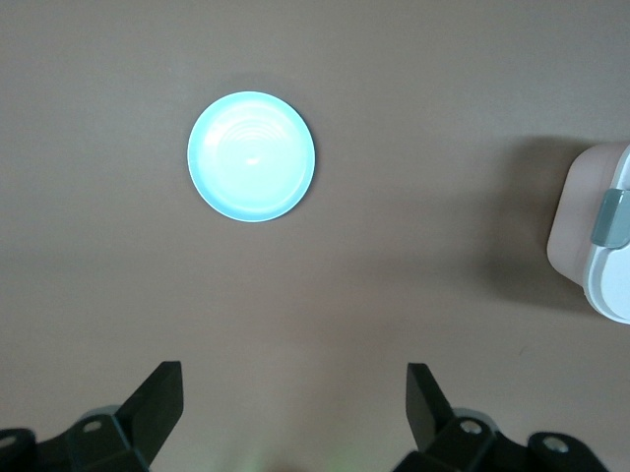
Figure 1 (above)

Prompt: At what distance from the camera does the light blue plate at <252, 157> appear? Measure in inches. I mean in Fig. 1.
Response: 22.0 in

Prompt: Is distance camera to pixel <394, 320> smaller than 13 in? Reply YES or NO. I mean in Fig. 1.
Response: NO

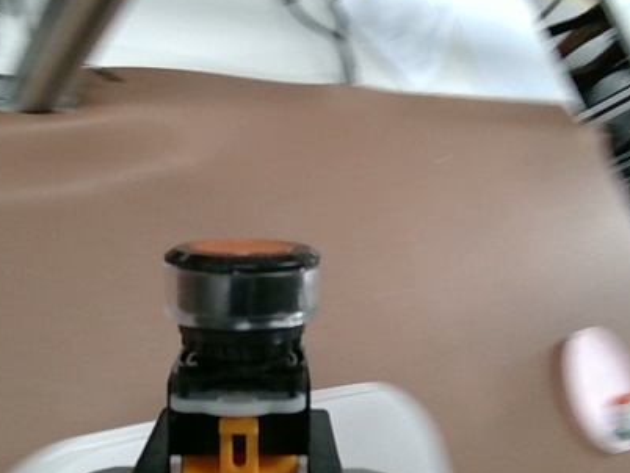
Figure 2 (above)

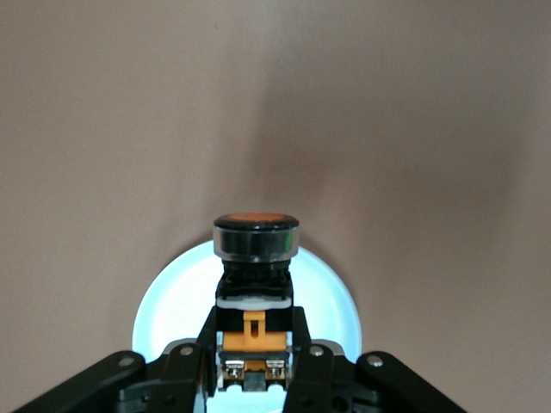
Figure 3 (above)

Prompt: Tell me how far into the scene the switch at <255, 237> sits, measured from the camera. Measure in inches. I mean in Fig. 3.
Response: 5.1 in

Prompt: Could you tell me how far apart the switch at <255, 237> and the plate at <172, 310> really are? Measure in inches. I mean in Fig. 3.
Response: 7.1 in

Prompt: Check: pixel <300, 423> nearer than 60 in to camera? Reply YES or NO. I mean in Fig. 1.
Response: YES

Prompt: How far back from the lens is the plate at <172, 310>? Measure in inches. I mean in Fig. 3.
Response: 10.9 in

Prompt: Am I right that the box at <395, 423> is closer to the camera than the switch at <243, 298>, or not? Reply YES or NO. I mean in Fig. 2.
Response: NO

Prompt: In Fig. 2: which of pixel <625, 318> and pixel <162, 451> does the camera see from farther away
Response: pixel <625, 318>

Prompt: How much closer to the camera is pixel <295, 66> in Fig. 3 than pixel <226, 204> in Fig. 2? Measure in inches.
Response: 13.7 in

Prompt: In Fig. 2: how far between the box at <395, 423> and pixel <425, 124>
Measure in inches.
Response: 22.2 in

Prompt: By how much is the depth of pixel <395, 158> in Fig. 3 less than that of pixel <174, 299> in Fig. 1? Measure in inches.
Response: 13.3 in

